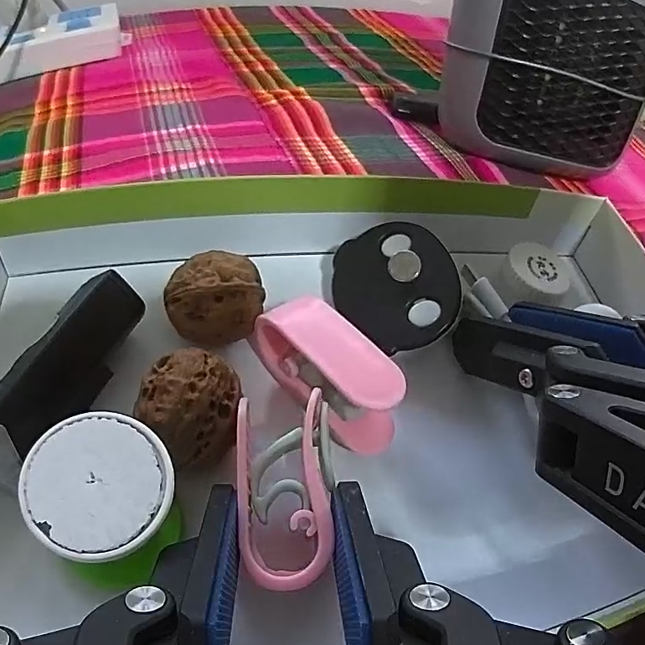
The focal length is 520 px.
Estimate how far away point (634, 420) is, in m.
0.081
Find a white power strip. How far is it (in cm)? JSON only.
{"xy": [72, 38], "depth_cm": 27.7}
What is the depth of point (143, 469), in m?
0.101
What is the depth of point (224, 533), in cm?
10.0
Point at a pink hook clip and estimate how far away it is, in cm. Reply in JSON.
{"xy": [309, 348], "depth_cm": 13.4}
